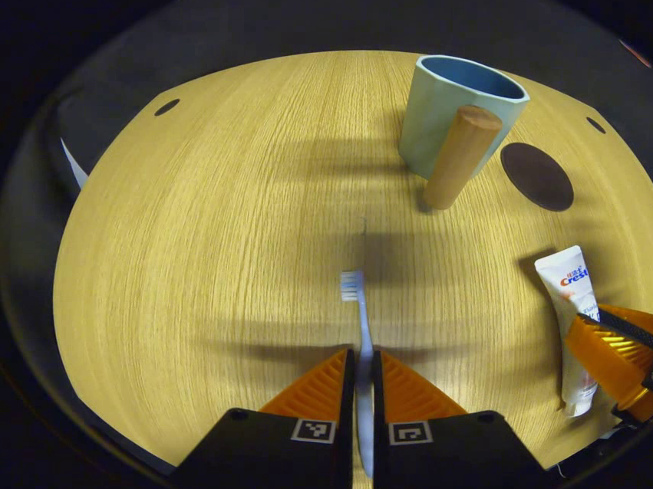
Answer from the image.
Q: How far is the table at (x=198, y=224) from me, looking through this camera (mm)? Tell me briefly.
A: About 206 mm.
Q: What's the distance to the spot at (x=499, y=108) from the camera position (mm)? Answer in a sentence.
A: It's 102 mm away.
Q: What distance separates the toothbrush at (x=365, y=343) from the spot at (x=503, y=234) (mm)? Tell me briefly.
A: Somewhere around 150 mm.
Q: What is the distance between the camera and the toothbrush at (x=365, y=343) (mm)? Tell me briefly.
A: Maybe 148 mm.
